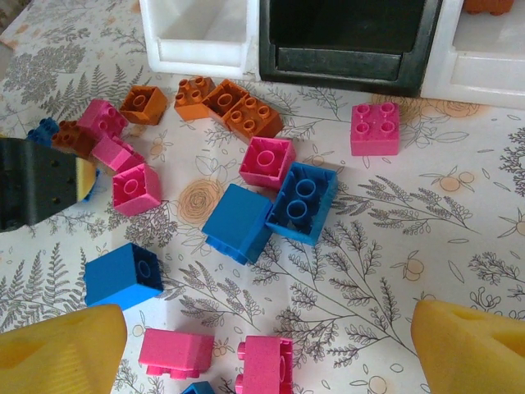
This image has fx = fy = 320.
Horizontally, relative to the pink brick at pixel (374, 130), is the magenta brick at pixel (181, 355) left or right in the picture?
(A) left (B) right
A
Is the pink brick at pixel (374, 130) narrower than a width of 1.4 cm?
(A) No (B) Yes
A
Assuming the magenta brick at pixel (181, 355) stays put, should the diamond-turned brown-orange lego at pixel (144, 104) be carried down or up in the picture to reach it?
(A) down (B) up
A
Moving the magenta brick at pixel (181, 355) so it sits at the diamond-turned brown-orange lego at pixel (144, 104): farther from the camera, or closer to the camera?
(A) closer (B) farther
B
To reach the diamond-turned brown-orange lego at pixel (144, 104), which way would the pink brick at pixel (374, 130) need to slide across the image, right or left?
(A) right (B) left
B
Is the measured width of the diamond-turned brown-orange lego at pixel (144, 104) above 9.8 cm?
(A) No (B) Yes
A
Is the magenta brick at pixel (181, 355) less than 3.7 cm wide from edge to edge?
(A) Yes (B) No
A
